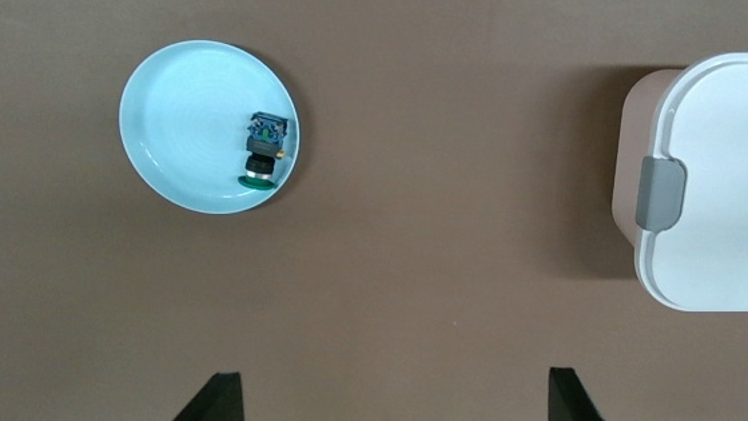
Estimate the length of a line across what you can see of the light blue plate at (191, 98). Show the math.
Actual span ≈ 18.1 cm
Opposite edges: (150, 185), (268, 68)
Span in the image = √((268 - 150)² + (185 - 68)²) = 166 px
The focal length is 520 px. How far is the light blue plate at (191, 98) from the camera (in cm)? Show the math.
Depth = focal length × actual span / span in the image = 520 × 18.1 / 166 = 56.7 cm
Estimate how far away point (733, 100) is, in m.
0.422
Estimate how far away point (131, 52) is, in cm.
52.7
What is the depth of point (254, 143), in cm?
53.1
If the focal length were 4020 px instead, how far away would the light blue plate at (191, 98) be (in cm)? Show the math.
Depth = focal length × actual span / span in the image = 4020 × 18.1 / 166 = 438.3 cm
